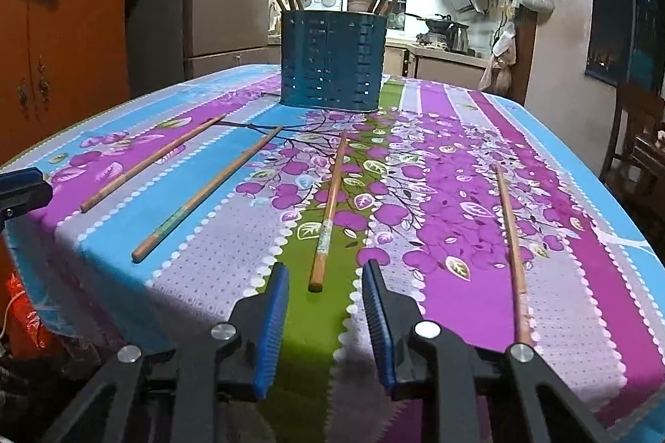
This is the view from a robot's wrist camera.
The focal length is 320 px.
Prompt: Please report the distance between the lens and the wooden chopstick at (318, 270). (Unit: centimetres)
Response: 15.9

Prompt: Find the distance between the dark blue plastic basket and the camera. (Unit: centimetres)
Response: 40.1

